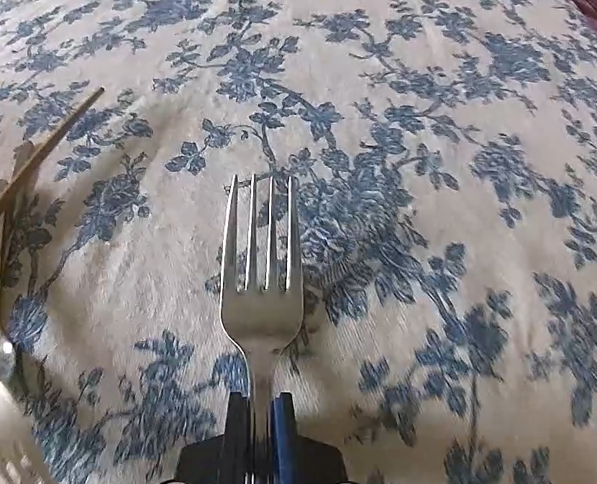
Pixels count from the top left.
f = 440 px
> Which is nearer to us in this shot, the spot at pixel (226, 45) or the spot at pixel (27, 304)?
spot at pixel (27, 304)
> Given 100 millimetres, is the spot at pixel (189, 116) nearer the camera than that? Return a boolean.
false
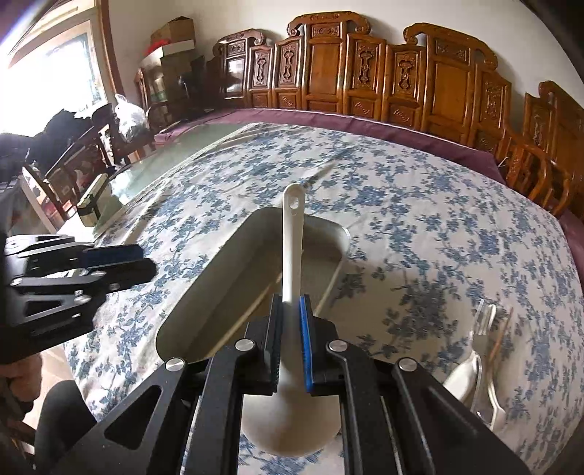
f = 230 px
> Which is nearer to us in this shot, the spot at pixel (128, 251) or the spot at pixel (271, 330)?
spot at pixel (271, 330)
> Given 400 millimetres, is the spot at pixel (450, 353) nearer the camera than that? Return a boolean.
true
